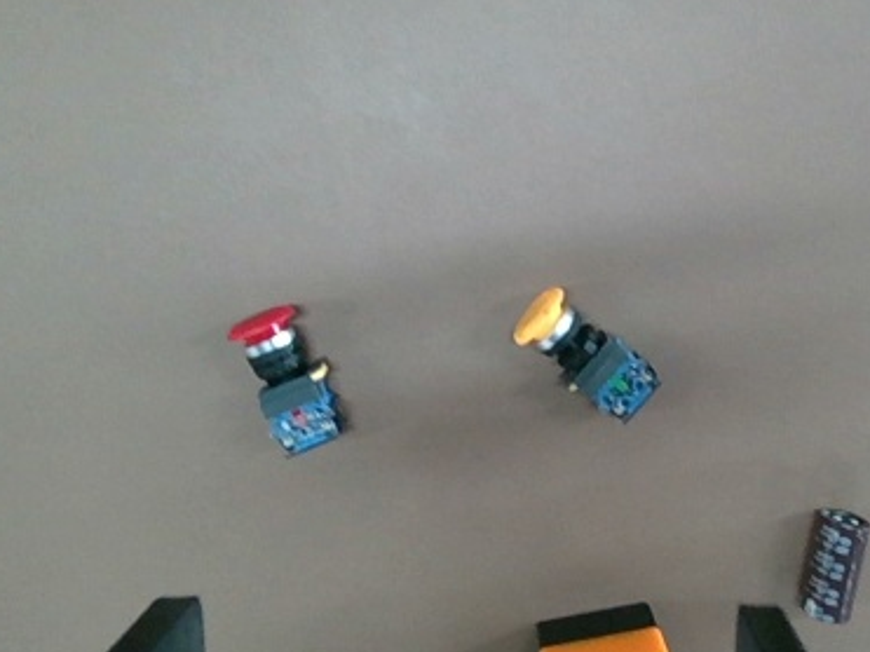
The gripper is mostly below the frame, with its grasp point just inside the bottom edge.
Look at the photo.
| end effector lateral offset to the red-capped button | Left by 13.3 cm |
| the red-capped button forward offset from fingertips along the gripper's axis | 33.5 cm |
